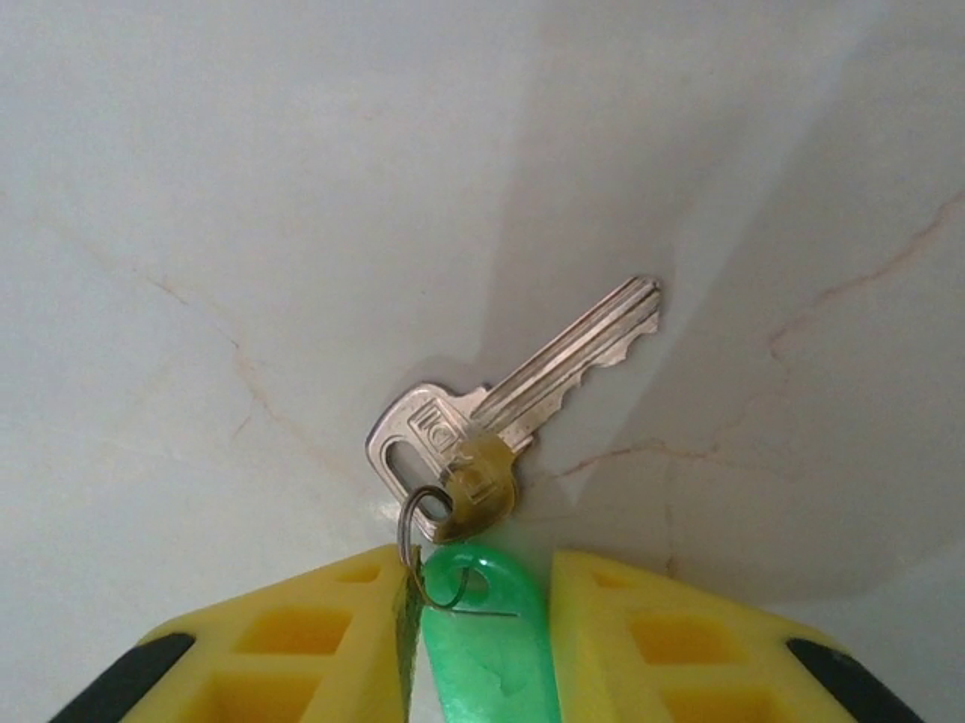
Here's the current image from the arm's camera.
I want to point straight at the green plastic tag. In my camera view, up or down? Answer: Down.
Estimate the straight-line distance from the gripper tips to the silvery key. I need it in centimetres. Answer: 3.0 centimeters.
